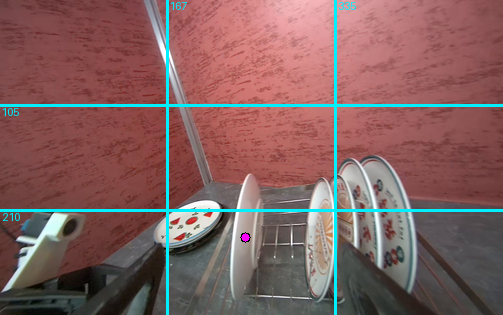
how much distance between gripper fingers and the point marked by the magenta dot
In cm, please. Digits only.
17.6
